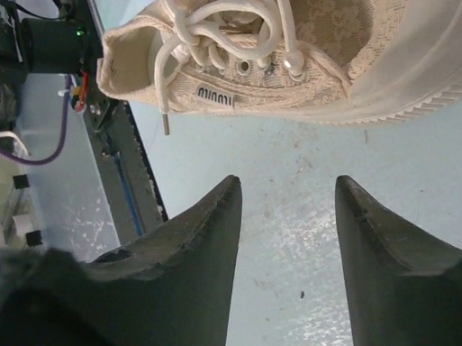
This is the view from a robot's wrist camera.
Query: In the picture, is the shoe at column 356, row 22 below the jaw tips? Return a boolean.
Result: false
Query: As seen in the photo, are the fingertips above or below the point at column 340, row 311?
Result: above
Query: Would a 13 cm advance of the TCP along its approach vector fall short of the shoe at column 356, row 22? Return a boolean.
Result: false
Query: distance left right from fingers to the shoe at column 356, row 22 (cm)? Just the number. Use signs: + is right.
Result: 3.1
